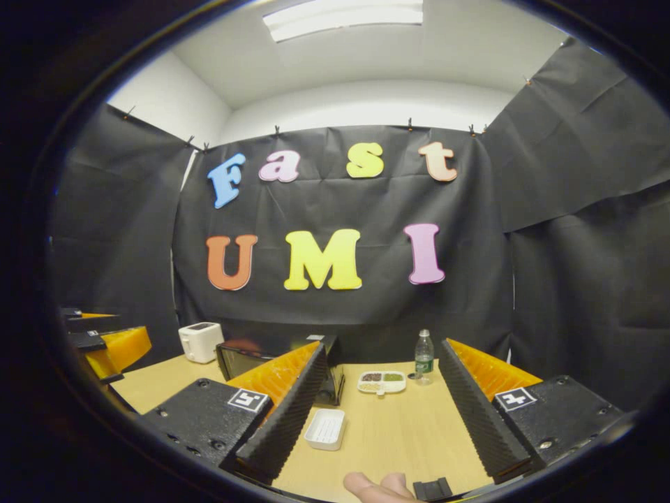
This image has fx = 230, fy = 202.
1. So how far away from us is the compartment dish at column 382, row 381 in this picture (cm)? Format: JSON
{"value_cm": 62.3}
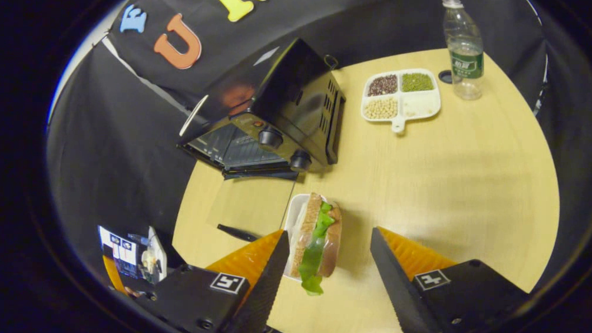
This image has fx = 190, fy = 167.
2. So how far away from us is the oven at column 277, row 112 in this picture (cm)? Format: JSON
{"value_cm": 23.8}
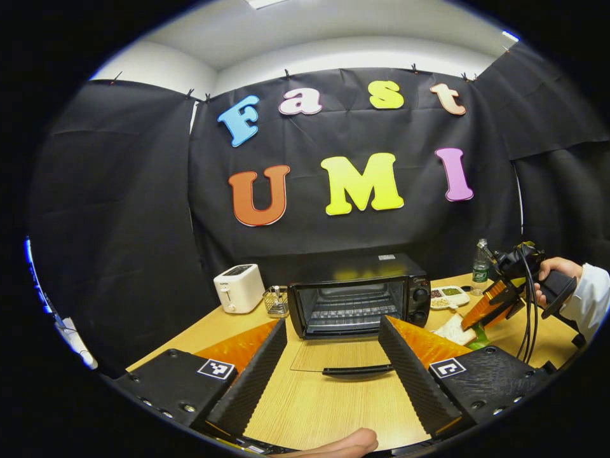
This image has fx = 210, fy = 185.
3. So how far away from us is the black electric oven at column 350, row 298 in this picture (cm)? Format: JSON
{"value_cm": 58.3}
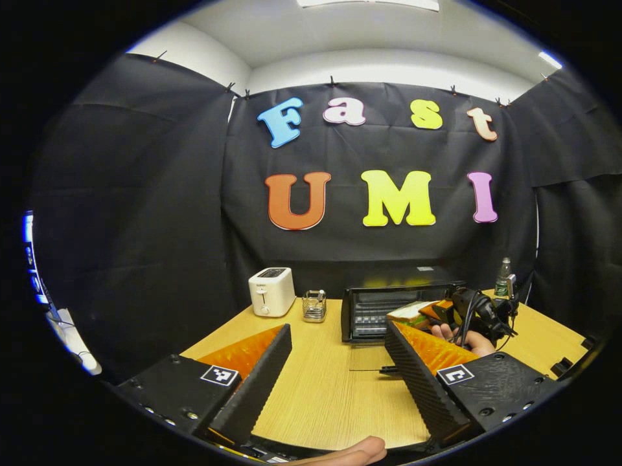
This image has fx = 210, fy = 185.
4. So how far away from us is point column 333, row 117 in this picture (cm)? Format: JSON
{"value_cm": 89.0}
